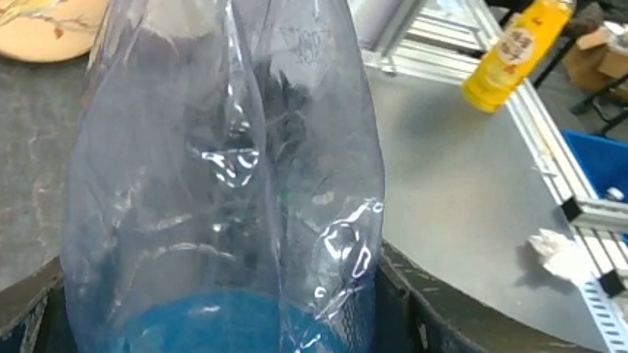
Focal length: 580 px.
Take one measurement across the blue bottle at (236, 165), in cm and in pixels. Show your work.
Real span ≈ 5.4 cm
Edges: (70, 165), (382, 165)
Span in pixels = 382 - 70 = 312 px
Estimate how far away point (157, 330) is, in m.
0.086
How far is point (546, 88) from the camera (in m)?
2.673
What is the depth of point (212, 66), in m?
0.084
